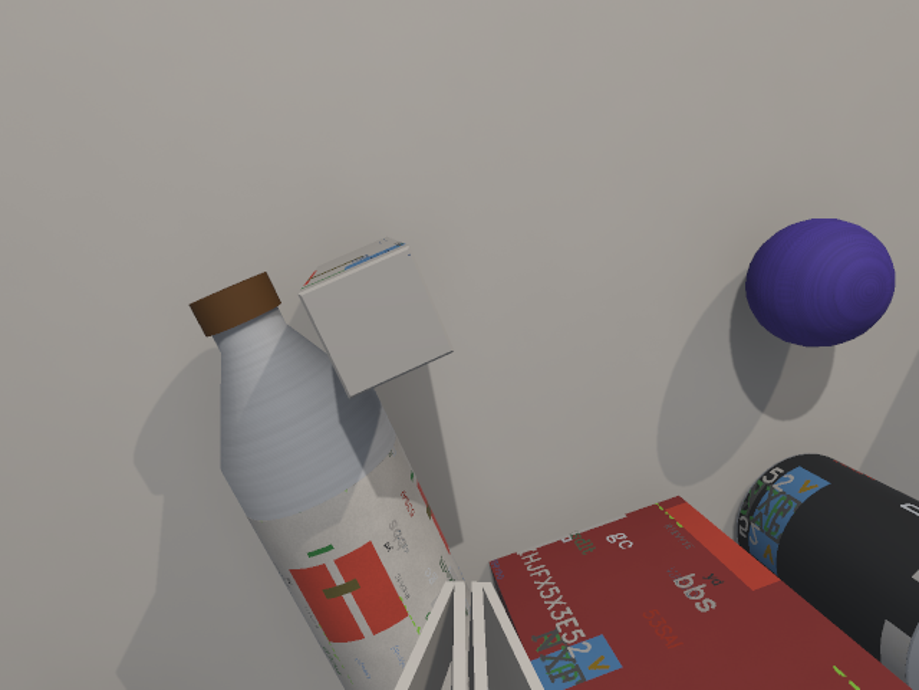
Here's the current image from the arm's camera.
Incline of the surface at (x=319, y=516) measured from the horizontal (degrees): 2
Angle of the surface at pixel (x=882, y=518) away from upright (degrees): 0
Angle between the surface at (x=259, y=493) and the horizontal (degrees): 32
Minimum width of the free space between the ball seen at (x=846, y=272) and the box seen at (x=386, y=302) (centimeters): 15.0
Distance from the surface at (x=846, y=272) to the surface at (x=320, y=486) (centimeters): 22.3
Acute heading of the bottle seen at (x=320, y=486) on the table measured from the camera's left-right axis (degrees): 68
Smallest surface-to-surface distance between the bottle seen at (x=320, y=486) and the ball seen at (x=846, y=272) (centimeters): 17.0
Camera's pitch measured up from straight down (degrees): 15
